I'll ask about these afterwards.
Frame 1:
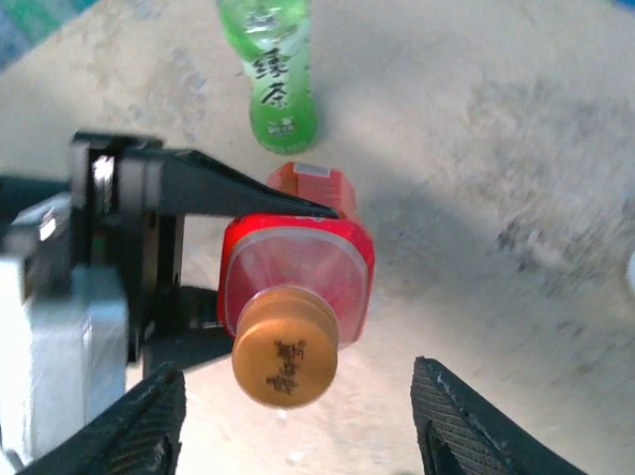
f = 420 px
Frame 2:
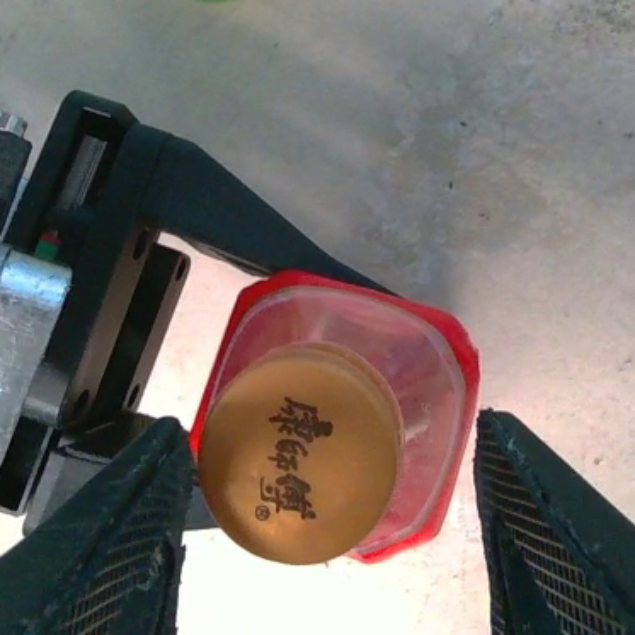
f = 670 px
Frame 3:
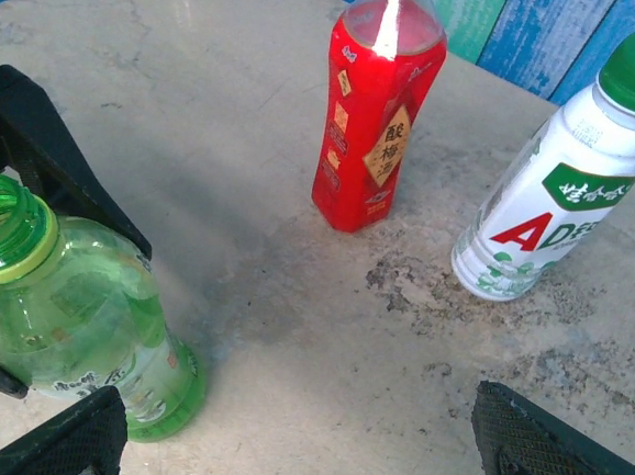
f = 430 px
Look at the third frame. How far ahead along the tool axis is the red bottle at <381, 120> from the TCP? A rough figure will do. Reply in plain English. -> About 8 inches along the axis.
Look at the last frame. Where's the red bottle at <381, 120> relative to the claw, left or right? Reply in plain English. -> Right, that's it.
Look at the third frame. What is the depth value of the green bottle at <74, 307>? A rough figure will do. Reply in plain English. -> It's about 6 inches away.
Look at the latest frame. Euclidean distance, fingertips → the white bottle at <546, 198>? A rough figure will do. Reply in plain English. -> That's about 9 inches.
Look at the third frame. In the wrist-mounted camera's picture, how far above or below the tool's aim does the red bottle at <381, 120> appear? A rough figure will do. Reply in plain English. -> Looks like 1 inch up.
